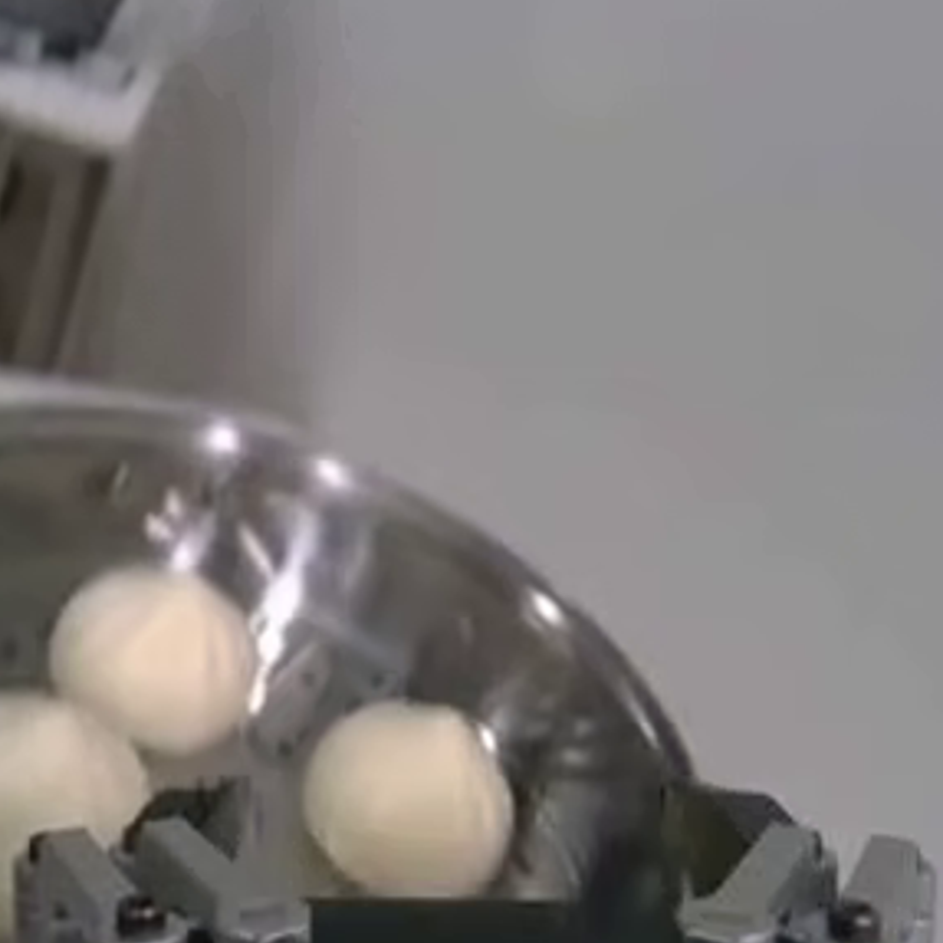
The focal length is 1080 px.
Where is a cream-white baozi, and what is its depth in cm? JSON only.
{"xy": [152, 658], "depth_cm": 37.8}
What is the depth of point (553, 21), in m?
0.757
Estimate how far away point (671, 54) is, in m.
0.661
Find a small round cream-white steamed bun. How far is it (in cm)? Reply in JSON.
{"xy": [409, 800], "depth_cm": 36.4}
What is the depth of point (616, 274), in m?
0.691
